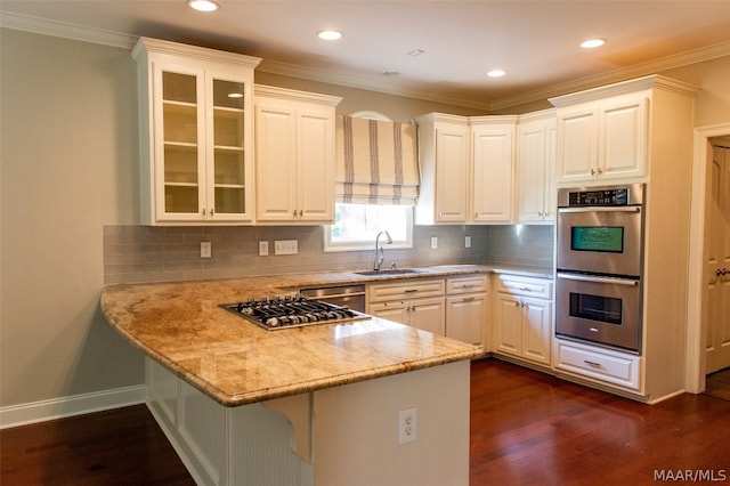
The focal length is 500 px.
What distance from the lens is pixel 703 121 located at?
3855 mm

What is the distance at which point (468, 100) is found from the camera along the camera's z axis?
5410 millimetres

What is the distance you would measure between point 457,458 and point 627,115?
3.02m

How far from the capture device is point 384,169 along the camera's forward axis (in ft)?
15.5

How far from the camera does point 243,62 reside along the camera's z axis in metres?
3.59

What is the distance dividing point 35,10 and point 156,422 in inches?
108

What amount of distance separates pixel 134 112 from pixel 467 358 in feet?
9.98

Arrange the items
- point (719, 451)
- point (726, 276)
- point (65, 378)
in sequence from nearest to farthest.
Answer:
1. point (719, 451)
2. point (65, 378)
3. point (726, 276)

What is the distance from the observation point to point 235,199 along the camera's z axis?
3658 millimetres

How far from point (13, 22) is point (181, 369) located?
2.96m

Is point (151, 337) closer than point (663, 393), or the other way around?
point (151, 337)

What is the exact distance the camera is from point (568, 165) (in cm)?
410

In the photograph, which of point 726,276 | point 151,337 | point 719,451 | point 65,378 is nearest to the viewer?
point 151,337

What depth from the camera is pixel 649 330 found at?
145 inches

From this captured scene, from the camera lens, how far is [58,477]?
2.66 metres

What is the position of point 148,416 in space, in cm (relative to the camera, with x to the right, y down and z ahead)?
(-150, 120, 343)

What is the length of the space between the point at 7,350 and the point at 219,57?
7.97ft

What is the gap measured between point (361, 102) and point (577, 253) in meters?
2.35

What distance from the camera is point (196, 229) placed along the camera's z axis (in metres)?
3.85

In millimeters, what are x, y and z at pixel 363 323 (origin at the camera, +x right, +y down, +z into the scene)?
(-8, 367, 2266)

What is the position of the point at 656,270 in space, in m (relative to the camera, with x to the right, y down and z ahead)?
(2.18, 0.21, 3.71)

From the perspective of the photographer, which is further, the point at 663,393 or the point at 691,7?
the point at 663,393
